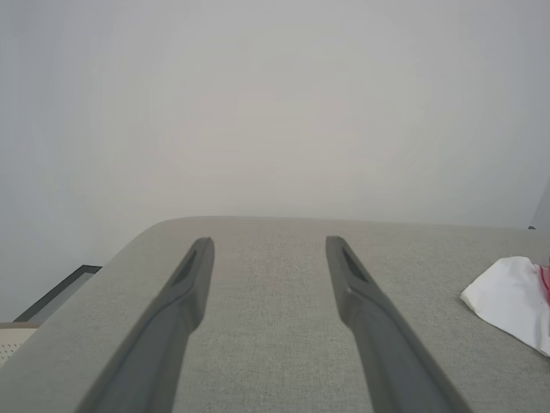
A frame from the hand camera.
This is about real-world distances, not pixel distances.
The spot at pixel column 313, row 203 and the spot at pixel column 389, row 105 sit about 30.3 cm from each other.
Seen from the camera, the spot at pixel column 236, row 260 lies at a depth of 39.9 cm.
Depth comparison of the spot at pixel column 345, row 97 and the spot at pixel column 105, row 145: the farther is the spot at pixel column 105, row 145.
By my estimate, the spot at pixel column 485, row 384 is 23.3 cm from the camera.
